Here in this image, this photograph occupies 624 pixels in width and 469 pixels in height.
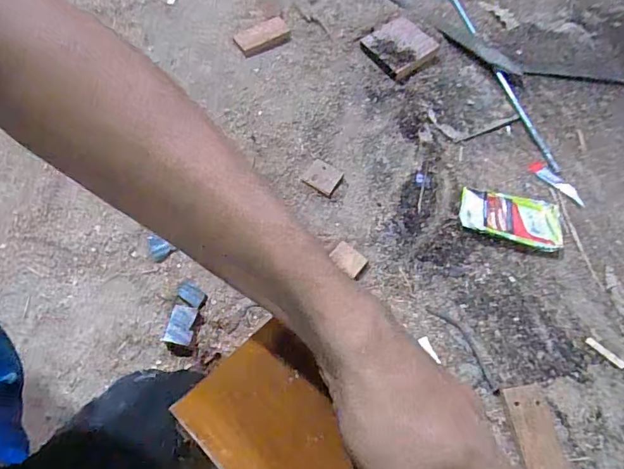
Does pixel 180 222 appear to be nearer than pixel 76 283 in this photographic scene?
Yes

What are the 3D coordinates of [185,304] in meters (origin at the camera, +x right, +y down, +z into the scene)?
(-0.128, 0.071, 0.457)

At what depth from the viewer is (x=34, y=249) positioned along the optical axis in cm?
49.4

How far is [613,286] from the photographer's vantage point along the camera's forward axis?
0.477 m

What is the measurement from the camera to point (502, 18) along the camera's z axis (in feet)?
2.155

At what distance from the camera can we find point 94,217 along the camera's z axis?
0.507 meters

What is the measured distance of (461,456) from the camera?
20.5cm

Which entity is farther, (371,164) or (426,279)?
(371,164)

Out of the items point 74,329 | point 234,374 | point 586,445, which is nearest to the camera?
point 234,374

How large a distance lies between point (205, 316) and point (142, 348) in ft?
0.224

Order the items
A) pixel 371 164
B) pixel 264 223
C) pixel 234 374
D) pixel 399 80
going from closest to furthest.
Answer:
pixel 264 223, pixel 234 374, pixel 371 164, pixel 399 80

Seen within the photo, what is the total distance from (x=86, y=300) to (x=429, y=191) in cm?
39.7

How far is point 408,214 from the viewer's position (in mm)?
514

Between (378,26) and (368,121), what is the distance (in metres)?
0.169

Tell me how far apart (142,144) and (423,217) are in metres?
0.372

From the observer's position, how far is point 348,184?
536mm

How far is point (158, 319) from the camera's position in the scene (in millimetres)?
458

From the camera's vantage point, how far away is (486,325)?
45.5 cm

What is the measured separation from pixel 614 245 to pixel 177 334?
48.6cm

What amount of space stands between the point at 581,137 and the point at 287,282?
1.753ft

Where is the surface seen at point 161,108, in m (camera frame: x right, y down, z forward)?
(-0.071, -0.060, 0.212)

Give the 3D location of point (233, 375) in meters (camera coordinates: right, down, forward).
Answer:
(-0.042, 0.076, 0.243)

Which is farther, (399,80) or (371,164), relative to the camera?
(399,80)
